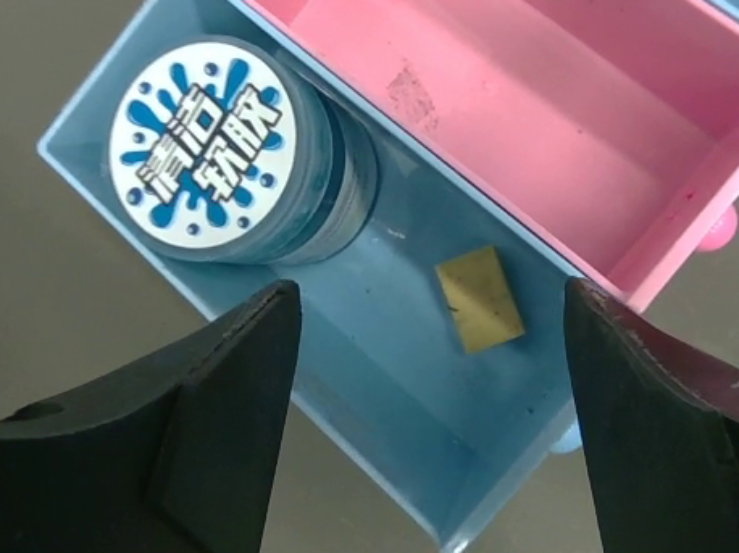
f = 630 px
Compute the distance along the gripper's forward axis from the finger tips to the pink tray near x=546, y=68. Round it.
Answer: The approach-axis offset between the TCP and the pink tray near x=546, y=68 is 11 centimeters.
how far ahead of the gripper tips is the small tan square near x=478, y=299 along its axis
Round it.
Answer: The gripper's remaining advance to be level with the small tan square near x=478, y=299 is 3 centimeters.
How far must the jaws travel forward to reach the level of the bluish round disc near x=215, y=149? Round it.
Answer: Along the gripper's pointing direction, the bluish round disc near x=215, y=149 lies ahead of the fingertips by 4 centimeters.
Do I correct left or right to get aligned with the bluish round disc near x=215, y=149?
Answer: The bluish round disc near x=215, y=149 lies to the gripper's left.
Do you know how far the fingertips are from the blue tray near x=91, y=157? Round it.
Answer: Measured at the fingertips, my distance to the blue tray near x=91, y=157 is 12 centimeters.
